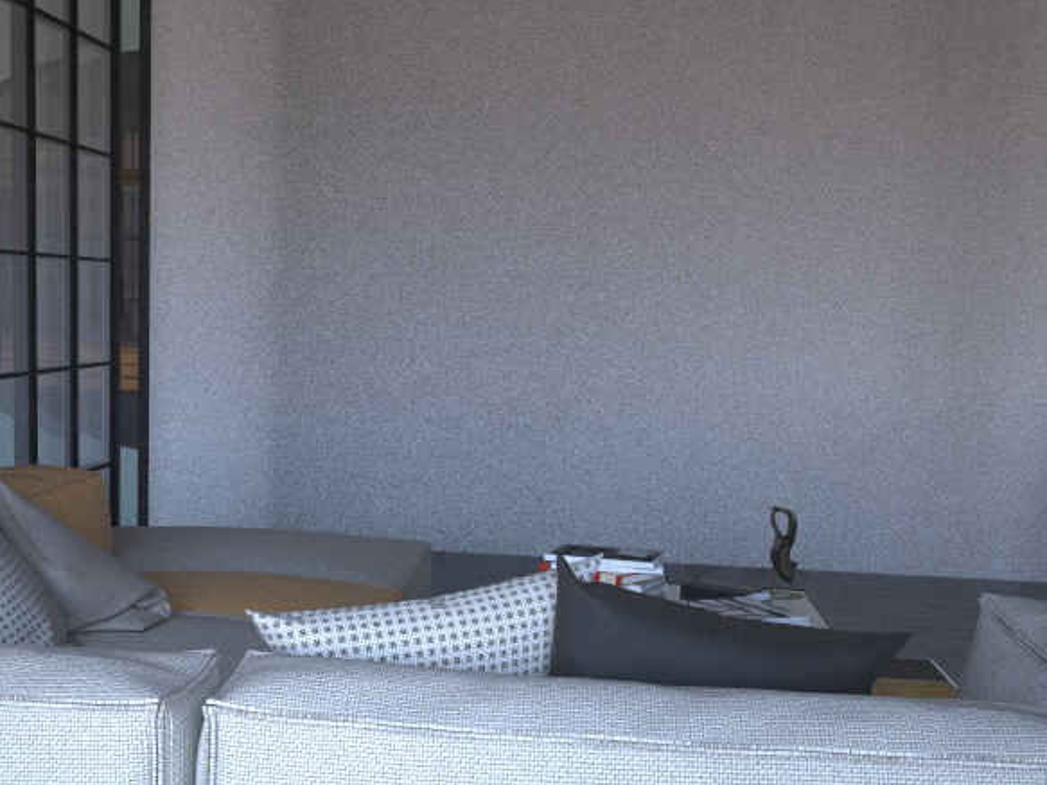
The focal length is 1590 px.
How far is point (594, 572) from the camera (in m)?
3.832
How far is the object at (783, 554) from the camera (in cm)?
388.4
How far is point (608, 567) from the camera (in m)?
3.850
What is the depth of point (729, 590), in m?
3.841
